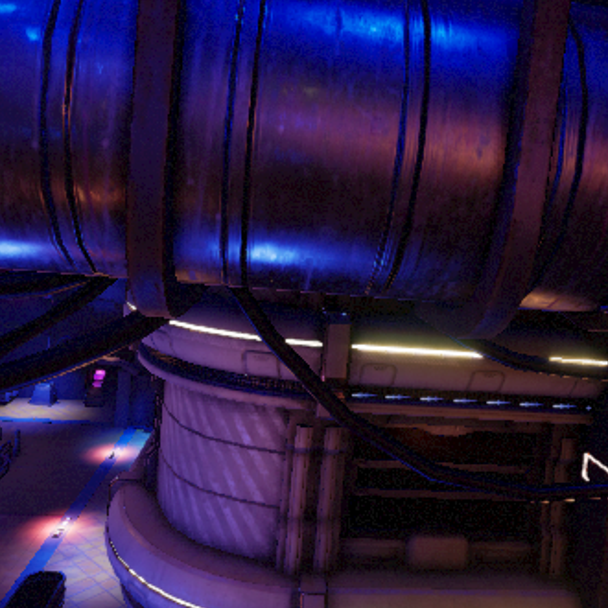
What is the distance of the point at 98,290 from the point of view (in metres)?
3.99

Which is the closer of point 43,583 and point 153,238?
point 153,238

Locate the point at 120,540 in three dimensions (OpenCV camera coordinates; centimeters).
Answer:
(-344, 445, 1232)

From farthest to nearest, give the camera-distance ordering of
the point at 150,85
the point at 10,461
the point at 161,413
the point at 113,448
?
1. the point at 113,448
2. the point at 10,461
3. the point at 161,413
4. the point at 150,85

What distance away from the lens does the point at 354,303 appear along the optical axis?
10.5 m

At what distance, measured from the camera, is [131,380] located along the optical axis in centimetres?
3044

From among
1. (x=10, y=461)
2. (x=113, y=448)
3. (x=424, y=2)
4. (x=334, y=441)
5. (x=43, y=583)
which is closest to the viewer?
(x=424, y=2)

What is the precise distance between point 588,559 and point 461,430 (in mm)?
3022

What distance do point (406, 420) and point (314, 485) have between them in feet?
6.66

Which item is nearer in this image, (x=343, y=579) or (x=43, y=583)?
(x=343, y=579)

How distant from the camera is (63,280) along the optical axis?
14.1 ft

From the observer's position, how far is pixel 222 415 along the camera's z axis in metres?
11.5

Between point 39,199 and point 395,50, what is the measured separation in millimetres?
1617

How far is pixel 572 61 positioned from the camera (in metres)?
2.43

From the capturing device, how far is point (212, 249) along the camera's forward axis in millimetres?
2704

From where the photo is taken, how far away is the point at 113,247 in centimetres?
272

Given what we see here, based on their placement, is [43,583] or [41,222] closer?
[41,222]

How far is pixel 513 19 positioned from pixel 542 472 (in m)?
10.6

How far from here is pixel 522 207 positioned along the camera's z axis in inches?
91.2

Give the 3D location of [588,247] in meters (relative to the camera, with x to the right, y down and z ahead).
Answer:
(1.33, -0.27, 2.63)

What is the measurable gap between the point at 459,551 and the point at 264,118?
1093cm

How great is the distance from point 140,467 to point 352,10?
14192mm

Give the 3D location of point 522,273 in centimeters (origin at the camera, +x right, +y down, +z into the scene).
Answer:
(93, -14, 242)
